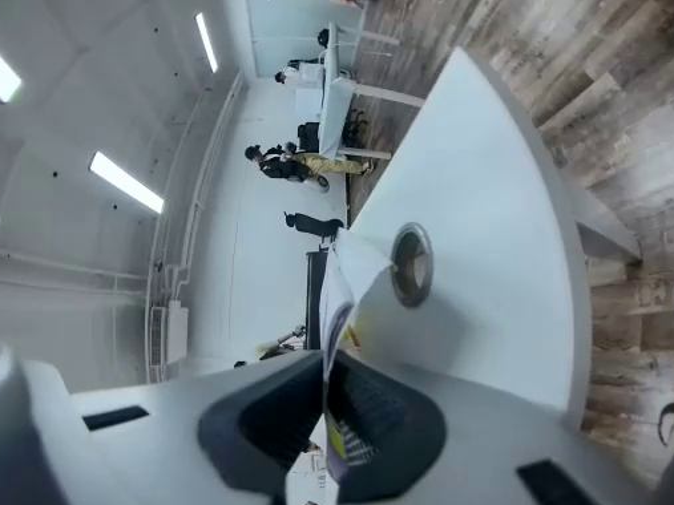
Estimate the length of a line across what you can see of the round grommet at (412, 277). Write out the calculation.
True span ≈ 6.4 cm
Edges: (412, 223), (412, 307)
Span in pixels = 307 - 223 = 84 px
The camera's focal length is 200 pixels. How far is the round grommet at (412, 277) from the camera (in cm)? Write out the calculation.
Depth = focal length × true span / span in pixels = 200 × 6.4 / 84 = 15.2 cm
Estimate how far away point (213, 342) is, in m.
3.077
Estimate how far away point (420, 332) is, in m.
0.128
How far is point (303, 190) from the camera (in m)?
3.793
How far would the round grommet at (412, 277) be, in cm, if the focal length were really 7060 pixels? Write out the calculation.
Depth = focal length × true span / span in pixels = 7060 × 6.4 / 84 = 537.9 cm
